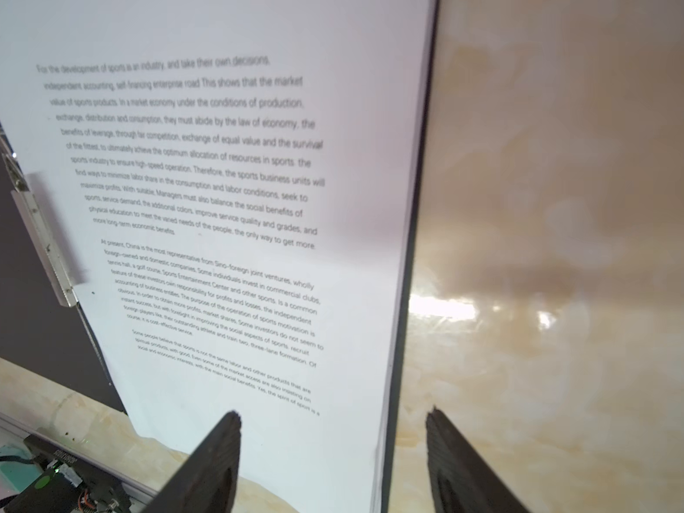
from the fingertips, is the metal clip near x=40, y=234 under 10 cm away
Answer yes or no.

No.

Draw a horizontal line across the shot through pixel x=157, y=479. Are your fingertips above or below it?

Above.

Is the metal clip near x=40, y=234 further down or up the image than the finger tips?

Up.

